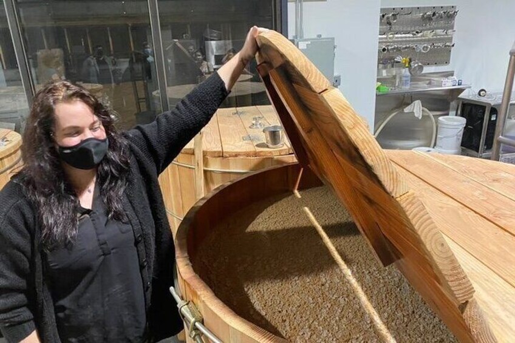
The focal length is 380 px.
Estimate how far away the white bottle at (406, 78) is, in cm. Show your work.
Edges: (406, 67), (406, 88)
Real size ≈ 27.2 cm
Size in pixels = 88 - 67 = 21 px
Distance from the camera = focal length * real size / size in pixels = 380 * 27.2 / 21 = 492.2 cm
